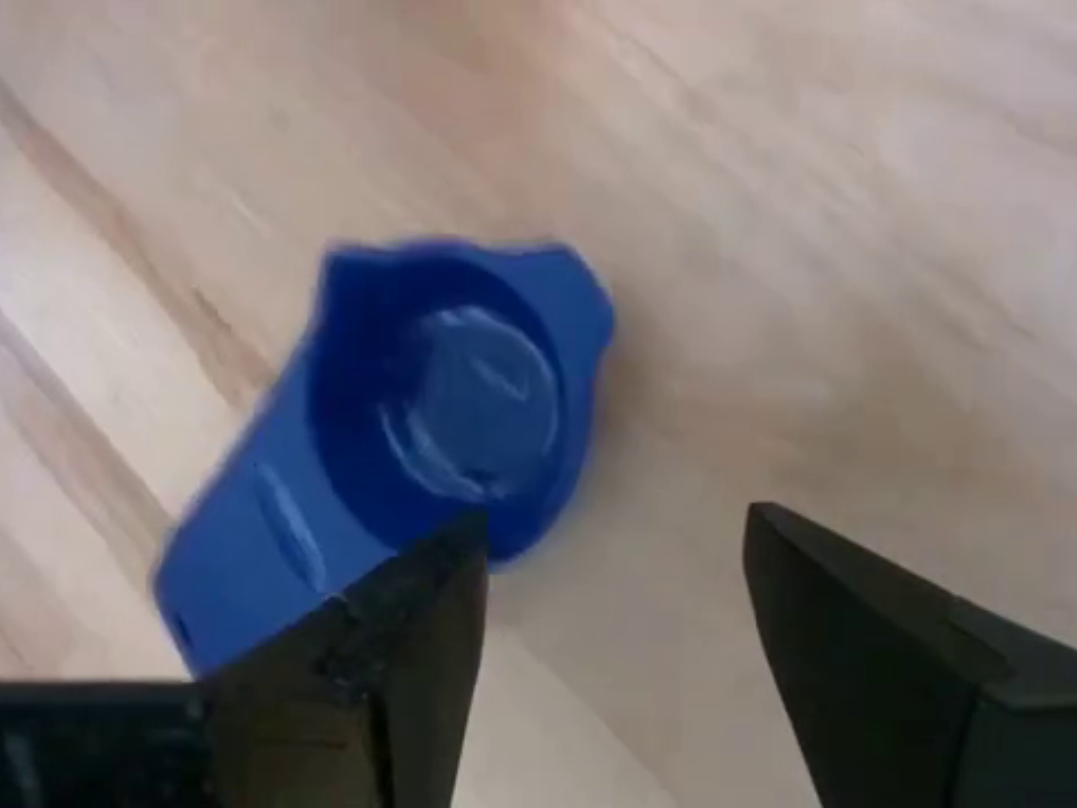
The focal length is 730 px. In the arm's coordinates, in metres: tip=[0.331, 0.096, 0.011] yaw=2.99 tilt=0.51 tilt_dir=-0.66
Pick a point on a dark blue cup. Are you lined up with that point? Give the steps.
Dark blue cup: pixel (422, 416)
Where the gripper would land: (648, 508)
Offset right in the image: about -0.039 m
Offset up in the image: about 0.015 m
Image right, in the arm's axes = (cos(yaw), sin(yaw)) = (cos(2.99), sin(2.99)) = (-0.989, 0.151)
Image up, in the arm's axes = (-sin(yaw), cos(yaw)) = (-0.151, -0.989)
Move = offset right * image right + offset up * image up = -0.039 * (-0.989, 0.151) + 0.015 * (-0.151, -0.989) = (0.036, -0.021) m
New position = tip + move = (0.331, 0.096) + (0.036, -0.021) = (0.367, 0.075) m
Length of the move = sqrt(0.036^2 + (-0.021)^2) = 0.042 m
Lined up (within 0.02 m)? 0.042 >= 0.02, so no
